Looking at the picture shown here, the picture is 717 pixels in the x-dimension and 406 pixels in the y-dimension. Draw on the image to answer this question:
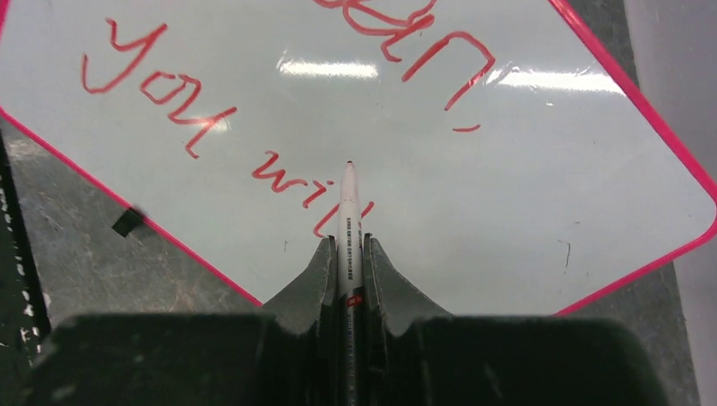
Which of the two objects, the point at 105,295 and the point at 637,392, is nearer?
the point at 637,392

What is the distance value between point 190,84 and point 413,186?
15.8 centimetres

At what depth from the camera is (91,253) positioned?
11.96 inches

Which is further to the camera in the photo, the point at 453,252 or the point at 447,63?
the point at 453,252

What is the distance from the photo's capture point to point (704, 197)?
216 mm

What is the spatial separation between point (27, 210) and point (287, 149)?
226mm

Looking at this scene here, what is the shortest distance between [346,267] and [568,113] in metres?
0.173

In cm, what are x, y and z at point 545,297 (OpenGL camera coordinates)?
(13.5, -6.8, -26.7)

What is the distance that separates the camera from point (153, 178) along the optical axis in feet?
0.897

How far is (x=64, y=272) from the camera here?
298 mm

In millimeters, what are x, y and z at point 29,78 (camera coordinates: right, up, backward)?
(-224, 85, -250)

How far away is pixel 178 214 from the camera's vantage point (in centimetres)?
28.5

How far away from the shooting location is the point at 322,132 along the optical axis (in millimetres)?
237

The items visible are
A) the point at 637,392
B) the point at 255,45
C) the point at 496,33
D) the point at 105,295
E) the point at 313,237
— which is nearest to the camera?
the point at 637,392

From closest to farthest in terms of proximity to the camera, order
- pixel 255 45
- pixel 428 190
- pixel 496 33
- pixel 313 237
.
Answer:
pixel 496 33
pixel 255 45
pixel 428 190
pixel 313 237

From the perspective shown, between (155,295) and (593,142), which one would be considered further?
(155,295)

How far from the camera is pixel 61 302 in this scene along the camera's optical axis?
0.296m

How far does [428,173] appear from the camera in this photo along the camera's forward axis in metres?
0.238

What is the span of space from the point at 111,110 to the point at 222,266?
140 mm

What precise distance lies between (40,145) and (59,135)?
0.047m

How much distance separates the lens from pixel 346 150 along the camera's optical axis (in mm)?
240

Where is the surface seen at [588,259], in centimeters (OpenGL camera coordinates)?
(15.4, -3.8, -24.7)
